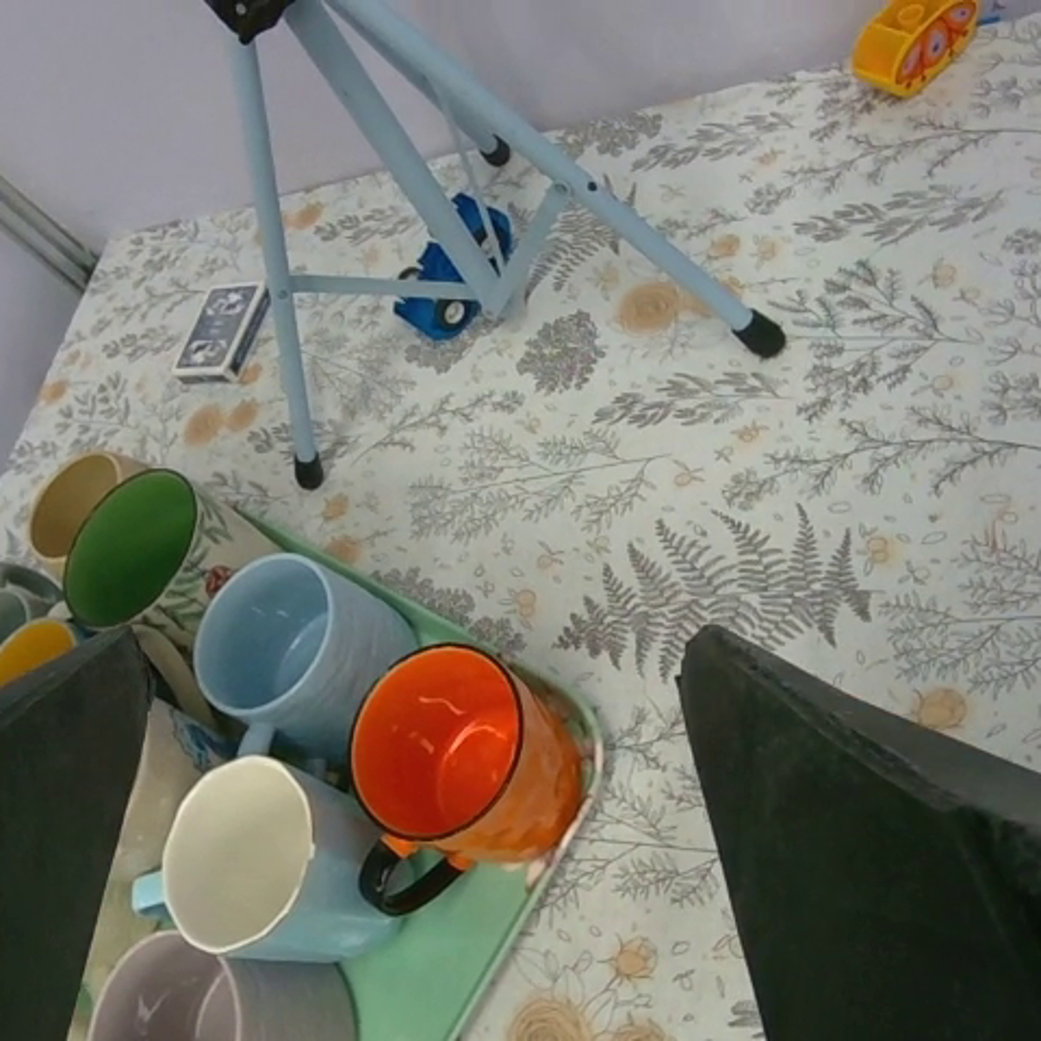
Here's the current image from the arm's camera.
Q: If a vertical crop line were drawn between the blue mug located at x=270, y=840 and the orange mug located at x=463, y=747, which side, right or left, should you keep to retain the blue mug located at x=270, y=840?
A: left
Q: From the camera's viewpoint, on which side of the orange mug located at x=463, y=747 is the blue mug located at x=270, y=840 located: left or right?
A: left
